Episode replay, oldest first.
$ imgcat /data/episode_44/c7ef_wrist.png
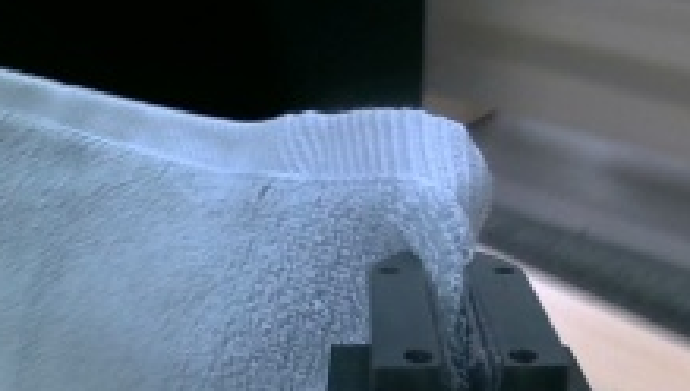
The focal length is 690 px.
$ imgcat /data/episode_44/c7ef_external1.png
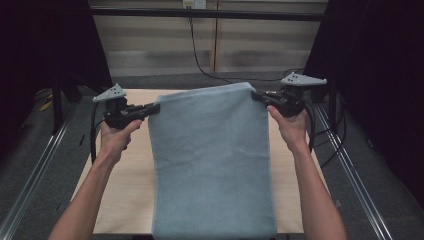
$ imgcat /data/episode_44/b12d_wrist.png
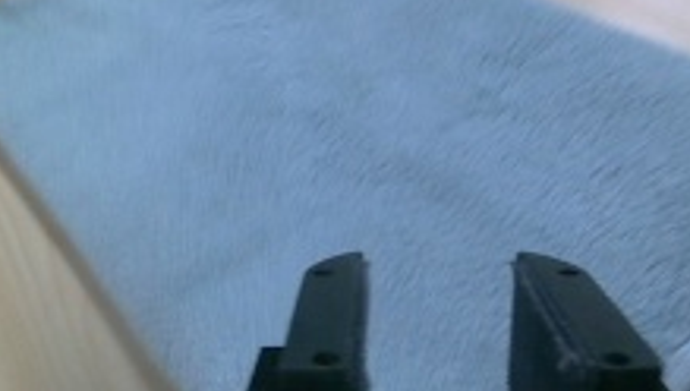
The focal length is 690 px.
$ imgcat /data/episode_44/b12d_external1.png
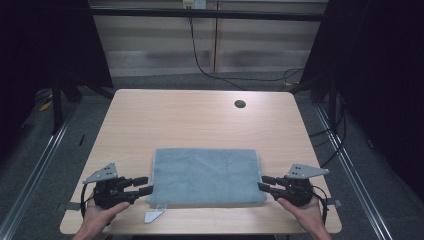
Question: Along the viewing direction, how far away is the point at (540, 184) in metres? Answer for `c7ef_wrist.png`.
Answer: 1.90

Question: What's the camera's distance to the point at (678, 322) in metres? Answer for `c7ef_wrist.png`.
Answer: 1.40

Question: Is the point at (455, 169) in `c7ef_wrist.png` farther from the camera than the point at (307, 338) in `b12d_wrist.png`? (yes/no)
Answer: yes

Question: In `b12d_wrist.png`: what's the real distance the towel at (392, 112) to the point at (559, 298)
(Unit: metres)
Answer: 0.18

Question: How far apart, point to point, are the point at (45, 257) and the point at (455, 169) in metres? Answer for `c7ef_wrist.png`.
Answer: 0.14

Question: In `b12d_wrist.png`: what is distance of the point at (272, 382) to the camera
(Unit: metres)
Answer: 0.08

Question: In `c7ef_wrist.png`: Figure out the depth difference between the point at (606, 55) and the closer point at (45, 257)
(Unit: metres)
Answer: 1.27

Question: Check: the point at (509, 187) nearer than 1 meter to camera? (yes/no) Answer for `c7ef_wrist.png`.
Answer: no

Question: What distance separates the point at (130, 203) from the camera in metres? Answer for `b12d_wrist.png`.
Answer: 0.25

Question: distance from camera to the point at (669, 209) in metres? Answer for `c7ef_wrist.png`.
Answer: 1.68

